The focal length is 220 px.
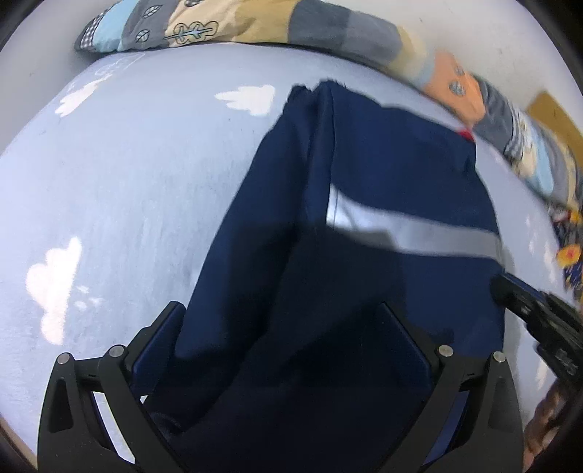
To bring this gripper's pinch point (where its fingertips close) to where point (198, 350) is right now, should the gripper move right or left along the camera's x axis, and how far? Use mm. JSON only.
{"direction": "left", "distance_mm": 35}

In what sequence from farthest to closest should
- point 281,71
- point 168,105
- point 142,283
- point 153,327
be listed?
point 281,71 → point 168,105 → point 142,283 → point 153,327

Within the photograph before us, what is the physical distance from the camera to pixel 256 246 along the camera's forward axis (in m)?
0.11

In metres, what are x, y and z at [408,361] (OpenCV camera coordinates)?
(0.050, 0.048, 0.068)

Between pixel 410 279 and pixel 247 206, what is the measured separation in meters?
0.10

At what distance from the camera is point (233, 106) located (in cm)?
21.7

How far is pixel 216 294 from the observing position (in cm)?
9.6

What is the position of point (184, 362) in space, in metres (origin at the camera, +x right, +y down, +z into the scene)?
(-0.042, 0.055, 0.081)

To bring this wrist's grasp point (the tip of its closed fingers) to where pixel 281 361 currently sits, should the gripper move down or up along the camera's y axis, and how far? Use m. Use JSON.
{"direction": "down", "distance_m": 0.019}

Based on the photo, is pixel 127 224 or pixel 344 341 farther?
pixel 127 224

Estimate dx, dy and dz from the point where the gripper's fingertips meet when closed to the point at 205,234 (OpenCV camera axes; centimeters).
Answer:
(-5.1, -3.7, 1.7)

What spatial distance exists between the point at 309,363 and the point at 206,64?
16.09 inches

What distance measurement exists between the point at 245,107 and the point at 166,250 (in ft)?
0.58

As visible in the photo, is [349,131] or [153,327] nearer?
[153,327]

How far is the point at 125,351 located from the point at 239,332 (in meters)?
0.05

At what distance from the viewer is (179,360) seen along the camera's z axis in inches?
3.19

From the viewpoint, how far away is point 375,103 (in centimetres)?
16.9

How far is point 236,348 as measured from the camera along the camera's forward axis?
0.289 ft

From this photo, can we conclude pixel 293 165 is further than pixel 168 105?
No

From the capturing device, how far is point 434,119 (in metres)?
0.30

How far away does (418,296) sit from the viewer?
0.11 m

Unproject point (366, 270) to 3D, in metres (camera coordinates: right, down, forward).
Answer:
(0.044, 0.017, 0.109)

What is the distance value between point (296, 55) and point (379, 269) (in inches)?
16.39

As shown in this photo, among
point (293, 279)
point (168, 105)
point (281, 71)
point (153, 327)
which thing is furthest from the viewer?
point (281, 71)

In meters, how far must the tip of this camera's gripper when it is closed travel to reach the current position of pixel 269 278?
0.03

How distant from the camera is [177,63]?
0.27 metres

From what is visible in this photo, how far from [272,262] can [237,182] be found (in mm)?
90
